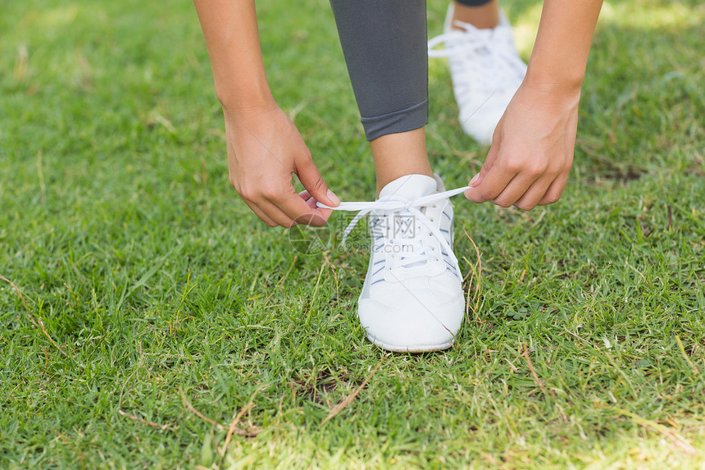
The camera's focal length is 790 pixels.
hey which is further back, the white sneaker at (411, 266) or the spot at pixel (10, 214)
The spot at pixel (10, 214)
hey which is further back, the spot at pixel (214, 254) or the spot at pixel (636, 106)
The spot at pixel (636, 106)
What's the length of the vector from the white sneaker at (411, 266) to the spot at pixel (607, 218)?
23.3 cm
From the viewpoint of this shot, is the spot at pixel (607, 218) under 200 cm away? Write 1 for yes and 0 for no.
1
